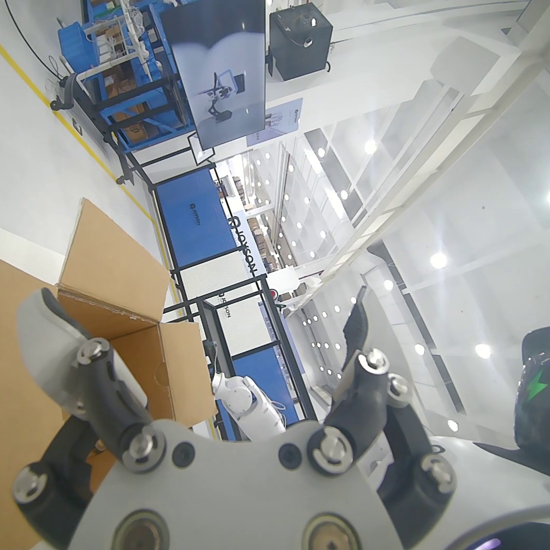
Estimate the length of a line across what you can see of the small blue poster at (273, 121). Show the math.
Real span ~ 44.2 cm
Opposite edges: (269, 108), (279, 136)
Span in the image = sqrt((279 - 269)**2 + (136 - 108)**2) = 30 px
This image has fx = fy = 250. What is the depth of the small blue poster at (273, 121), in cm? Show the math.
Depth = focal length * real span / span in the image = 250 * 44.2 / 30 = 368.3 cm
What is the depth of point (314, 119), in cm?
371.0
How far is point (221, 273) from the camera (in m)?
3.41
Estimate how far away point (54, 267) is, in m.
0.51
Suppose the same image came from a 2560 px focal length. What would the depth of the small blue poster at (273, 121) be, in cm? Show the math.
Depth = focal length * real span / span in the image = 2560 * 44.2 / 30 = 3771.7 cm
